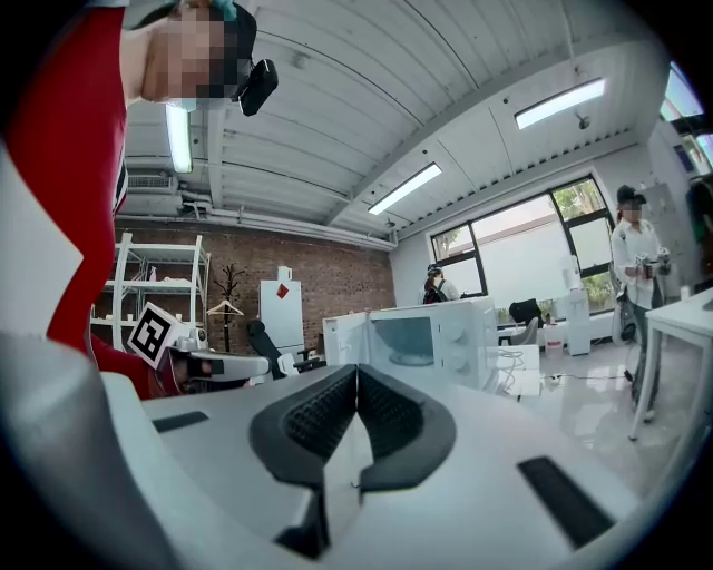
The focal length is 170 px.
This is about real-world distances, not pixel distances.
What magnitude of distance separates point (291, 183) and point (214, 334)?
2400 mm

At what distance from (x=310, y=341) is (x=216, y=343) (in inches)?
58.11

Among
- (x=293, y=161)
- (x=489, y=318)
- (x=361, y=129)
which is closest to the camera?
(x=489, y=318)

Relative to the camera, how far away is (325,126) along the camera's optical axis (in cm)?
138.8

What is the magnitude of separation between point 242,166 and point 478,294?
14.244 feet

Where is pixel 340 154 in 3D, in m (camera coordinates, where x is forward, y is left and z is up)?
(1.788, 0.202, 1.574)

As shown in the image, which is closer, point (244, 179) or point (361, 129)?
point (361, 129)

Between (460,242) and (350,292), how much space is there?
2554mm

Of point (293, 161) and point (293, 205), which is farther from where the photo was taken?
point (293, 205)

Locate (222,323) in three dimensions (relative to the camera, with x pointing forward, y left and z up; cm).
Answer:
(198.5, 191.2, -60.2)

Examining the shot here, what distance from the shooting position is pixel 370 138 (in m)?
1.60

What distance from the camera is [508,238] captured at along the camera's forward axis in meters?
2.40

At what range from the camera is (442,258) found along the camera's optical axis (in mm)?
3466

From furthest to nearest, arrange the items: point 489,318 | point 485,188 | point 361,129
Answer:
1. point 485,188
2. point 361,129
3. point 489,318

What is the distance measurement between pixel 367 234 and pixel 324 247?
119.9 cm

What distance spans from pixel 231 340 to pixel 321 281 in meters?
1.81

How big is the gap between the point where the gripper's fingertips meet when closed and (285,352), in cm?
219.7

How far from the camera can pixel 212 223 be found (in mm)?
2052

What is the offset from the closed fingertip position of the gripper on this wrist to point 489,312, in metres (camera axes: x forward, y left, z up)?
(0.348, -0.434, -0.047)

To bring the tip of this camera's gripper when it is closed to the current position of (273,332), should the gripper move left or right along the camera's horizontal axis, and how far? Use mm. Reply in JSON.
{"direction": "left", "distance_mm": 1022}

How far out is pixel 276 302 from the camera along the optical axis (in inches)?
79.32

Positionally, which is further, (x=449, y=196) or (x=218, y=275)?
(x=449, y=196)

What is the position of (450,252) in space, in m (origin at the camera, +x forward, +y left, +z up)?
(3.338, -2.031, 0.629)

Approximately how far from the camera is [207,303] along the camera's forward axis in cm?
195.1

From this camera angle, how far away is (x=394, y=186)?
8.061 feet

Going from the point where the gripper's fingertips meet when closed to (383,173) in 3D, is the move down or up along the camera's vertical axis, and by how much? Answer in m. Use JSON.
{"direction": "up", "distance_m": 1.442}

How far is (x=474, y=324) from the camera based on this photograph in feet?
1.13
